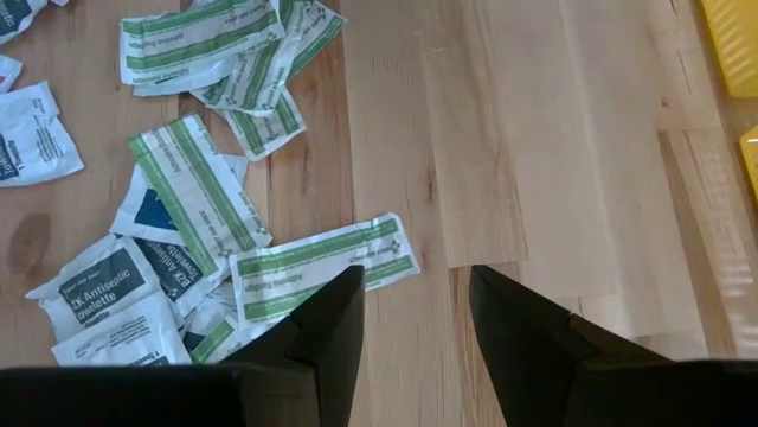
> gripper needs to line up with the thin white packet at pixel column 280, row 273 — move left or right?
left
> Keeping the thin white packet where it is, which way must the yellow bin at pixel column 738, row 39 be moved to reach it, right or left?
left
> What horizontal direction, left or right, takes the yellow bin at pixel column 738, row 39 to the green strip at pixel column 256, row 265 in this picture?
left
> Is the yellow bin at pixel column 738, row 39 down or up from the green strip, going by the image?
up
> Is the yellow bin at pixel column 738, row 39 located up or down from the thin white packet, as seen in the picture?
up
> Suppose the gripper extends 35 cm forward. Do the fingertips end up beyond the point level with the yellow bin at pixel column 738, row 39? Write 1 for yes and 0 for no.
1
